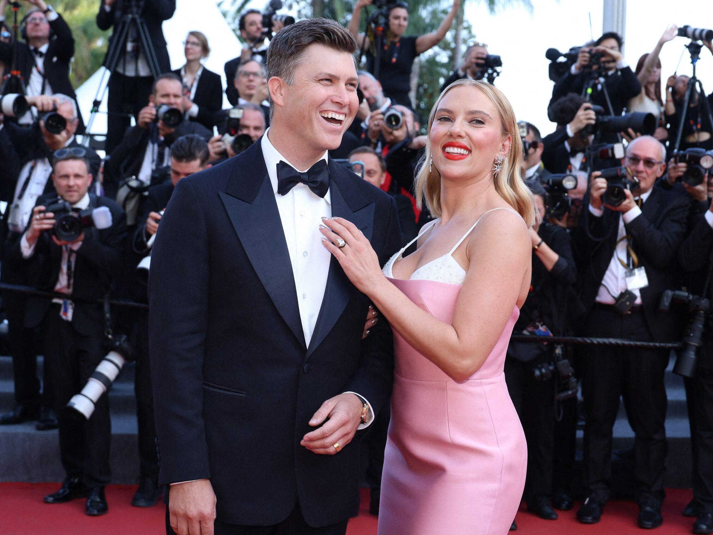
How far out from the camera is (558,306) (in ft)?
15.3

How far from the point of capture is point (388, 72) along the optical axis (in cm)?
700

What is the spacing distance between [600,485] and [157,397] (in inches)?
133

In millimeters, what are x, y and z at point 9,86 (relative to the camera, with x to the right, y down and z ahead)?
(-2488, -1297, 5820)

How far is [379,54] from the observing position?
22.6 ft

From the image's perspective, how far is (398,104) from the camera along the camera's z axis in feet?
21.7

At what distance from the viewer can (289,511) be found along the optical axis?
6.58ft

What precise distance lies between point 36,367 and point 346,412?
4.21m

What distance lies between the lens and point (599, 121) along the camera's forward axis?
5.21 meters

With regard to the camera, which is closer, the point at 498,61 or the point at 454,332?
the point at 454,332

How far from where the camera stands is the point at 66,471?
4.65 meters

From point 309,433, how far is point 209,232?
551 mm

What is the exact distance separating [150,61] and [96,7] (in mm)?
17937

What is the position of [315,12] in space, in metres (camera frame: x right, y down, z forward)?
(-1.02, -6.36, 20.09)

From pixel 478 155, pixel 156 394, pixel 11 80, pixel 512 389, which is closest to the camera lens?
pixel 156 394

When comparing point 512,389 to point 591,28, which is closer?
point 512,389

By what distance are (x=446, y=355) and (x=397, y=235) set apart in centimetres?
43

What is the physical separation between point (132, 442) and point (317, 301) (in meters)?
3.34

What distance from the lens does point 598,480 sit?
4594 millimetres

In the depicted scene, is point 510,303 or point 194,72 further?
point 194,72

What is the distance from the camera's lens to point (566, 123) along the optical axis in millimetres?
5801

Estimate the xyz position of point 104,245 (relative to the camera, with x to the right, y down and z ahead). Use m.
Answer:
(-1.43, -0.12, 4.58)

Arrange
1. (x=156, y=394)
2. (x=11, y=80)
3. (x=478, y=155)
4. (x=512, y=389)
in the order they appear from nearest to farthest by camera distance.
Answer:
(x=156, y=394)
(x=478, y=155)
(x=512, y=389)
(x=11, y=80)
